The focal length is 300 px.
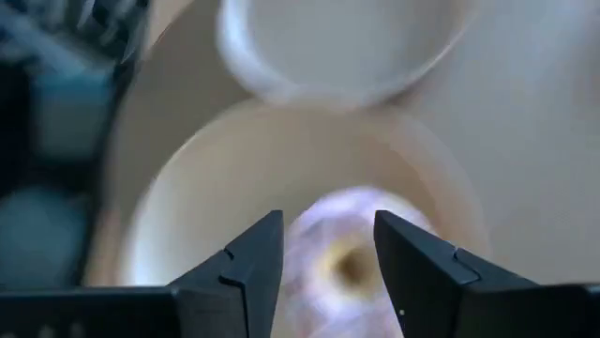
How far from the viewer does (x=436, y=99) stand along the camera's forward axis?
0.697 feet

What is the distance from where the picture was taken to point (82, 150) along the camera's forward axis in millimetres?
262

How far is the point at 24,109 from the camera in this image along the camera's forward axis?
0.934 feet

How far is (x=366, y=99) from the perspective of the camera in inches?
8.63

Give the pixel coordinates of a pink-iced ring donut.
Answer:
(349, 258)

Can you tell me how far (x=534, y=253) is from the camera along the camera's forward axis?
0.17 m

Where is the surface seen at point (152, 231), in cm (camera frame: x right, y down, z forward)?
(-9.9, 4.0, 19.7)

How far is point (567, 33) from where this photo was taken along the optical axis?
20.9cm

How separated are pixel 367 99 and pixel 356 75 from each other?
0.02 meters

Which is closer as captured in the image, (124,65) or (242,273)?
(242,273)

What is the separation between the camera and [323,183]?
203 millimetres

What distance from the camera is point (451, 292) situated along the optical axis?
0.06 meters

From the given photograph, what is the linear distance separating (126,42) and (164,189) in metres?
0.17

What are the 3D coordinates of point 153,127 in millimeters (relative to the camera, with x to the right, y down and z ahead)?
(-127, -36, 255)

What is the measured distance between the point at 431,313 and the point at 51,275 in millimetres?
283

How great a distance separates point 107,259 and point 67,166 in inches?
3.78

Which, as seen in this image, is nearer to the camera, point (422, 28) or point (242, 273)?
point (242, 273)
